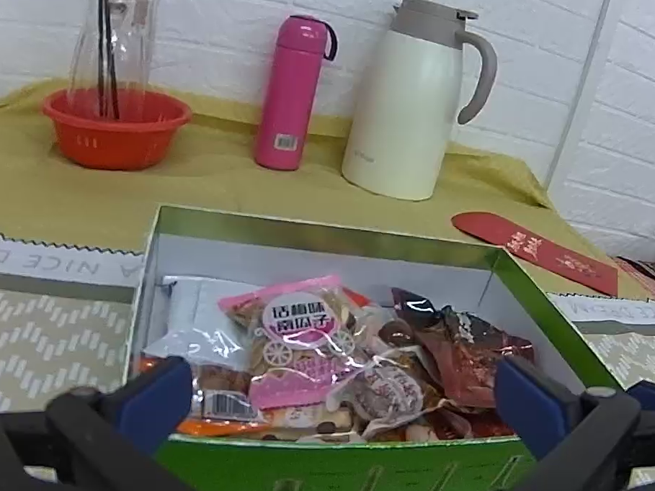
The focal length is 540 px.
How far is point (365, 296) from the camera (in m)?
0.427
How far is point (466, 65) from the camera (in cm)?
76.8
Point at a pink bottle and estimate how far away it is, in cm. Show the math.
Location: (306, 41)
Opposite edges: (276, 169), (313, 18)
Size in the image = √((313 − 276)² + (169 − 18)²) = 155 px
Physical size ≈ 20.0 cm
Distance from the camera = focal length × physical size ÷ size in the image = 540 × 20.0 ÷ 155 = 69.7 cm
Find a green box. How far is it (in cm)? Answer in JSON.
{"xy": [242, 476], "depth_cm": 20.4}
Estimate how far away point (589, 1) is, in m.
0.763
